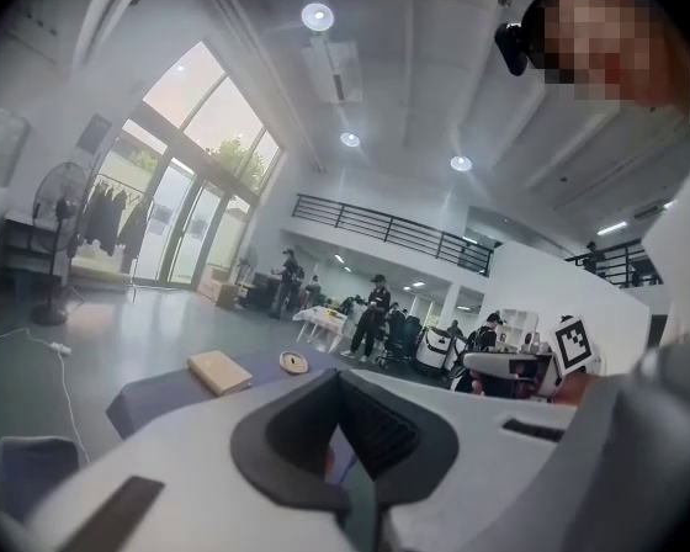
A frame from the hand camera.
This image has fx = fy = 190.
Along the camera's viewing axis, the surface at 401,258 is 504.7 cm out.
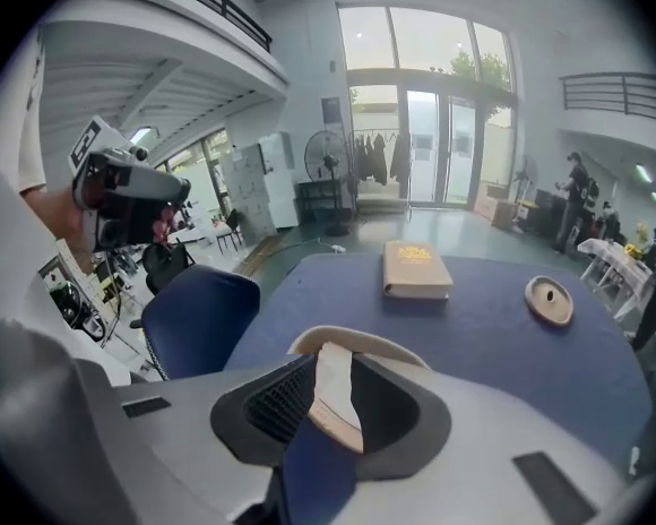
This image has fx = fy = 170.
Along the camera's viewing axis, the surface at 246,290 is 63.6 cm out.
